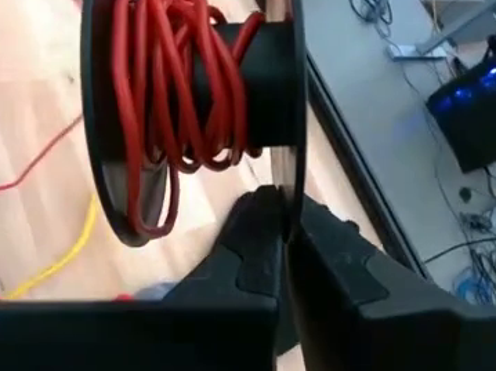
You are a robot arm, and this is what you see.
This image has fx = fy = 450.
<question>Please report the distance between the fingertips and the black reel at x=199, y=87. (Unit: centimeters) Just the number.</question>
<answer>3.5</answer>
